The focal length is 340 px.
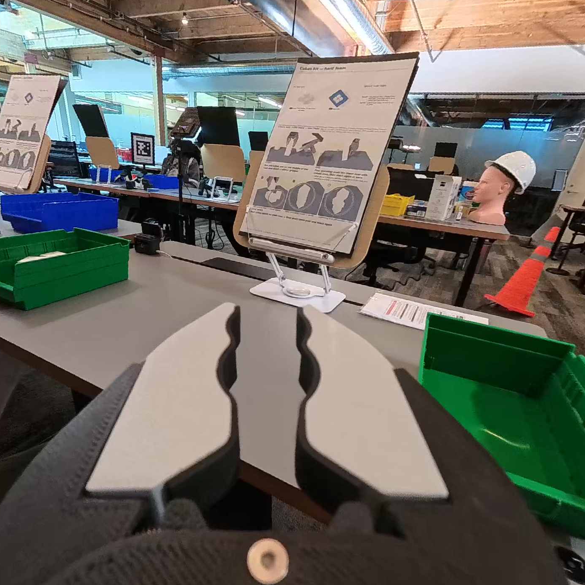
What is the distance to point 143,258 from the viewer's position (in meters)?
1.058

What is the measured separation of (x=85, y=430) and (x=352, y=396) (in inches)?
2.48

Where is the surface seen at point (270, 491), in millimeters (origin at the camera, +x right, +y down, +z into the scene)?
(-26, 228, 365)

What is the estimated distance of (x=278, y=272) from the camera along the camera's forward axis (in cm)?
92.6

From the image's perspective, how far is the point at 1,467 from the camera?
1.284 feet

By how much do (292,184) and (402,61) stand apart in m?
0.339

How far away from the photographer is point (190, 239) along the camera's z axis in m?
3.084

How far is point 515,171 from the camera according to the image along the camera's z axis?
2006mm

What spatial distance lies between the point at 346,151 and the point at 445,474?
79.8cm

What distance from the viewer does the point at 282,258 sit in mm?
3883

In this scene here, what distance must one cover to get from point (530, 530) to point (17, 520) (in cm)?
8.9

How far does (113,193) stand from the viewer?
9.604ft

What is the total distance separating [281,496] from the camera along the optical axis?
35.8 centimetres

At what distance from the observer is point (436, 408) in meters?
0.083

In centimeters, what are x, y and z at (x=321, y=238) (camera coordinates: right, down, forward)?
(5.9, -11.4, 76.2)

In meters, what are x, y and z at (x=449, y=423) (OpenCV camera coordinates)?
(0.036, 0.031, 0.079)

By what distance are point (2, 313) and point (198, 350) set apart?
2.520ft

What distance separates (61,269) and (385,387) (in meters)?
0.797
